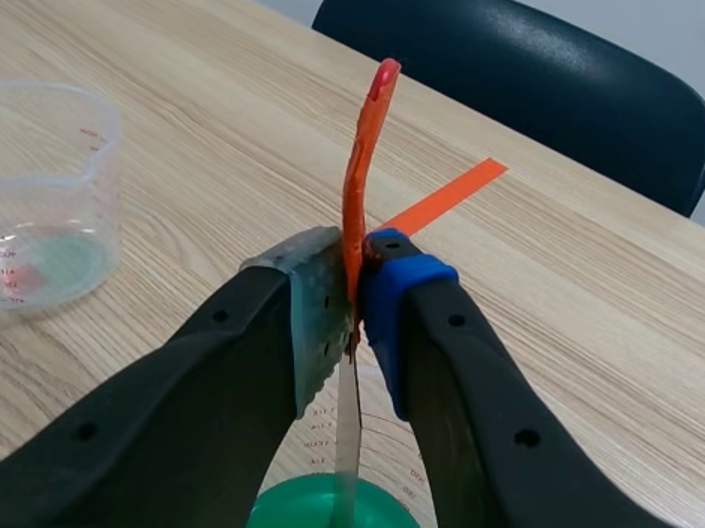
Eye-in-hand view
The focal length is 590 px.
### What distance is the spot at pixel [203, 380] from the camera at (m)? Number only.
0.078

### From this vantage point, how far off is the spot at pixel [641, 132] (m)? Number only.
0.491

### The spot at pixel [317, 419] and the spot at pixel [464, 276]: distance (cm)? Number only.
13.9

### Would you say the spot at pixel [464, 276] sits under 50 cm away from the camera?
yep

